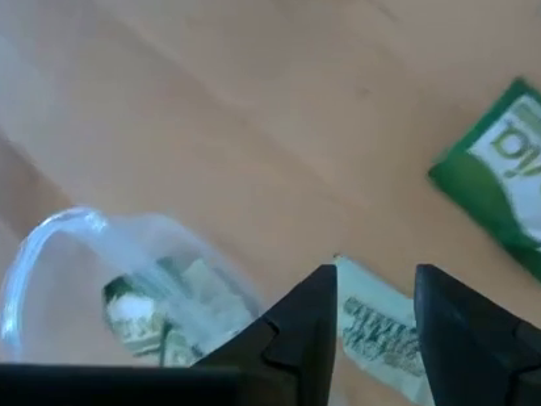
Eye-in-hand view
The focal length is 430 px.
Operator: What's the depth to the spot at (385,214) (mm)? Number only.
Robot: 147
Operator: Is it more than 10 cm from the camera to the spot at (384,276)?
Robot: yes
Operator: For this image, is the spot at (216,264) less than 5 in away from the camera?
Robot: no
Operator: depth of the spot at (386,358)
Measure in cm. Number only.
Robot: 15.4
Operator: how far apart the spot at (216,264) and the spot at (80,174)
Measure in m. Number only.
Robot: 0.089
